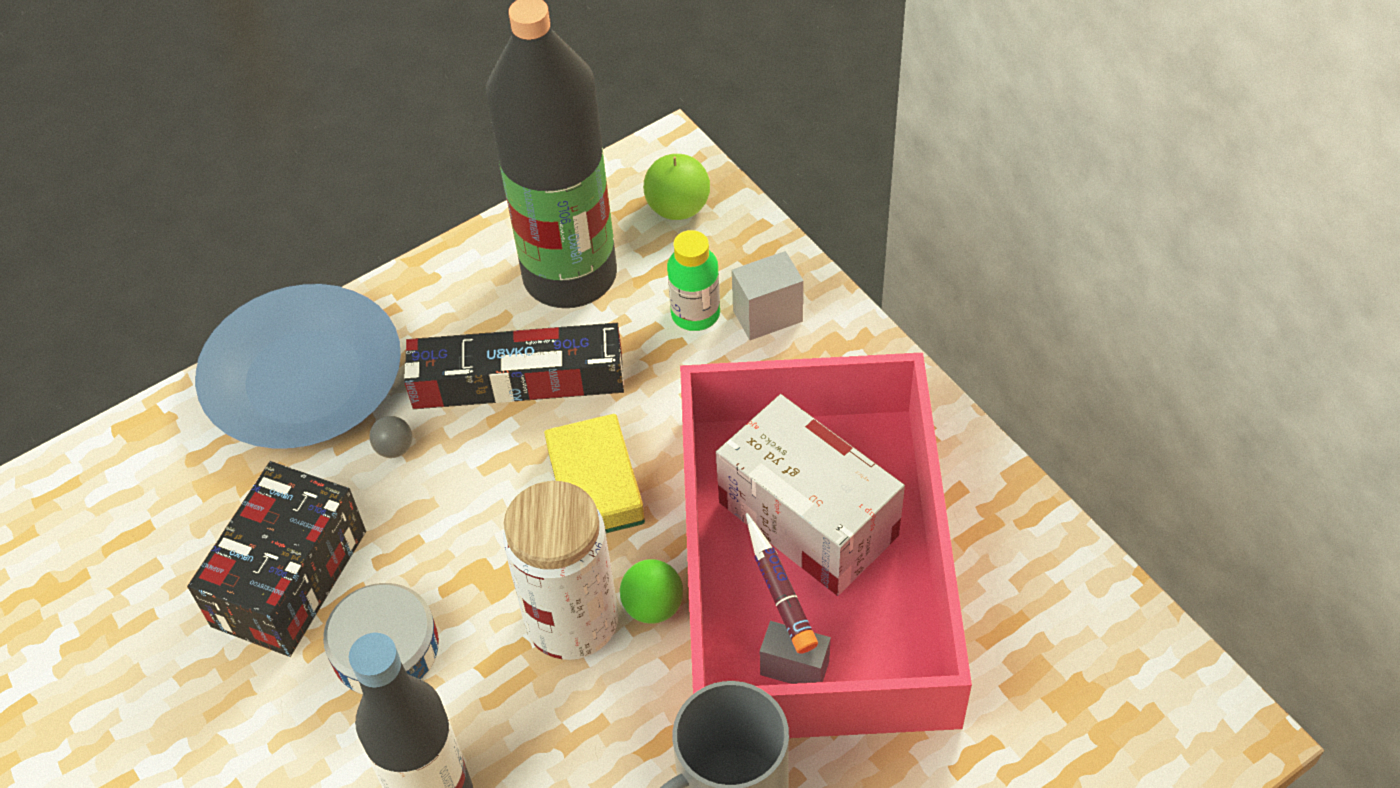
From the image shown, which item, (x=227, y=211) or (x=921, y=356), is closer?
(x=921, y=356)

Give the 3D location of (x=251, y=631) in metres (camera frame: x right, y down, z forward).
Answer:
(-0.349, 0.185, 1.305)

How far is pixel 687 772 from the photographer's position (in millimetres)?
1131

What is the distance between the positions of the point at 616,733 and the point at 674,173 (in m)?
0.53

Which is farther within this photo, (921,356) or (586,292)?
(586,292)

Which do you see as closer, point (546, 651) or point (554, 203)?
point (546, 651)

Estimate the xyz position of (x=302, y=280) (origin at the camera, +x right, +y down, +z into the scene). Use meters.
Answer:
(-0.591, -0.169, 2.492)

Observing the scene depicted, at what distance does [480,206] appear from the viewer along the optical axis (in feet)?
8.42

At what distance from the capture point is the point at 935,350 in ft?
6.99

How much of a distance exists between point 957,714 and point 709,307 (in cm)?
43.1

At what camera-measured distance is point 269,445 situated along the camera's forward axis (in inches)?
55.51

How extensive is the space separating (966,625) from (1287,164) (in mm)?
480

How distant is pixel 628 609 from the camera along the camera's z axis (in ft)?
4.26

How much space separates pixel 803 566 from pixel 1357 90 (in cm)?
56.8

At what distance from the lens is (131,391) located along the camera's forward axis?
2.38m

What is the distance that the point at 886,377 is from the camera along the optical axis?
138.9cm

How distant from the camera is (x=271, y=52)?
2.79 metres
